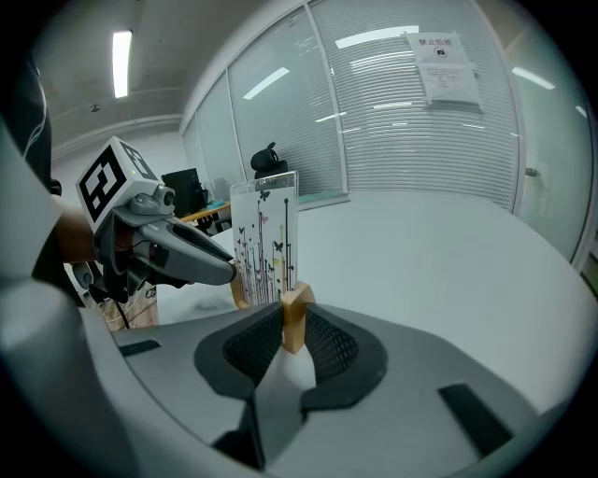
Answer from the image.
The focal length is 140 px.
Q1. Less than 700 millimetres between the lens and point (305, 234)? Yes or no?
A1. Yes.

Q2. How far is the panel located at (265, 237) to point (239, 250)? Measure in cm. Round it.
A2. 4 centimetres.

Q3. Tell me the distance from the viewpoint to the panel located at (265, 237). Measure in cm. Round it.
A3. 11 centimetres.

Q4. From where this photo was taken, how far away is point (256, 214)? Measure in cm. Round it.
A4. 11 centimetres.

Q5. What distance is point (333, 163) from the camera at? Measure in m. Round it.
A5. 0.89 metres.

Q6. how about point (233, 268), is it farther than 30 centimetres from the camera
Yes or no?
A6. No.

